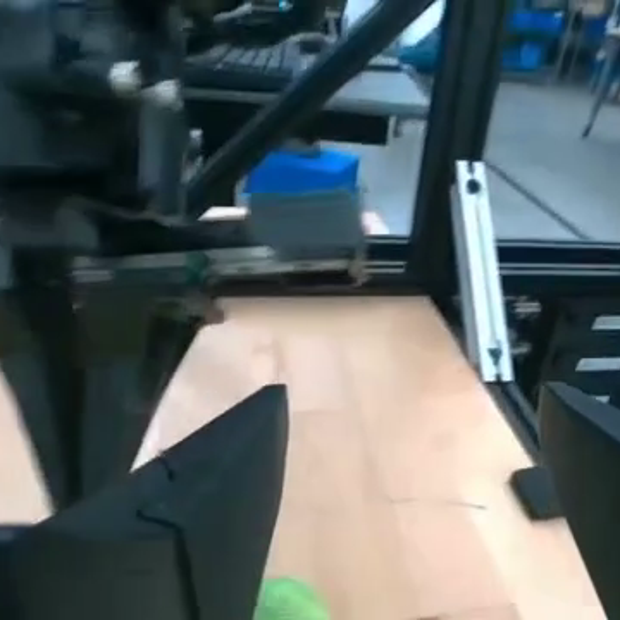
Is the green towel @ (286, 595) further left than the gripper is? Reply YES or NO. YES
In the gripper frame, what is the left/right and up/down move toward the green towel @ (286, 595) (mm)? 39 left, 109 down
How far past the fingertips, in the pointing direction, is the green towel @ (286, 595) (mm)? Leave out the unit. 59
